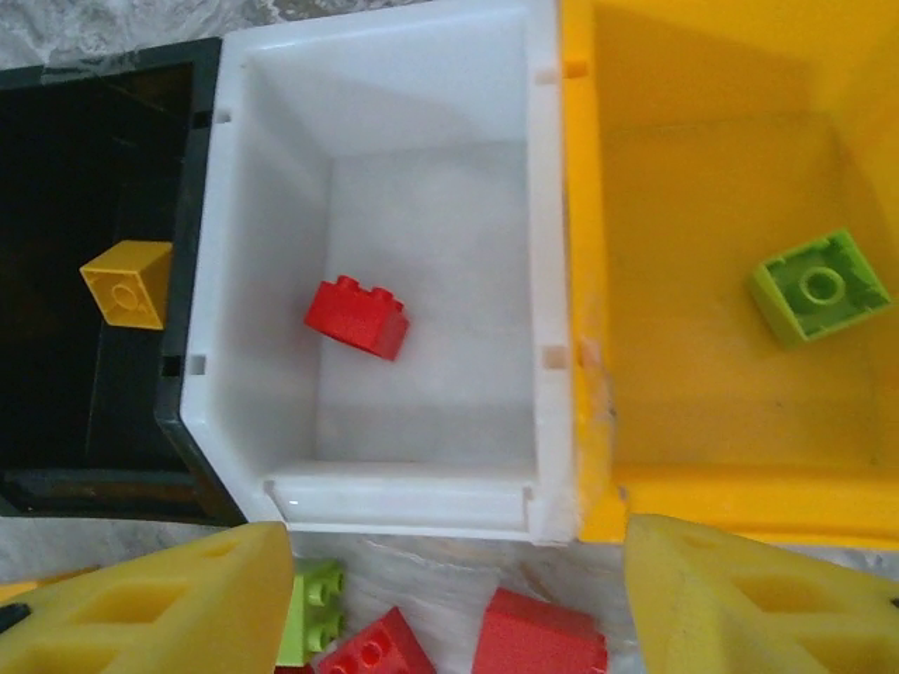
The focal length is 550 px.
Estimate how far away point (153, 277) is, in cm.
25.3
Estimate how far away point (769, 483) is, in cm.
16.5
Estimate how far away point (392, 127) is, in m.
0.241
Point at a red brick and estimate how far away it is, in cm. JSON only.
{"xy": [358, 318], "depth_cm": 21.5}
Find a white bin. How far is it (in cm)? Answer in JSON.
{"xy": [423, 84], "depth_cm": 21.2}
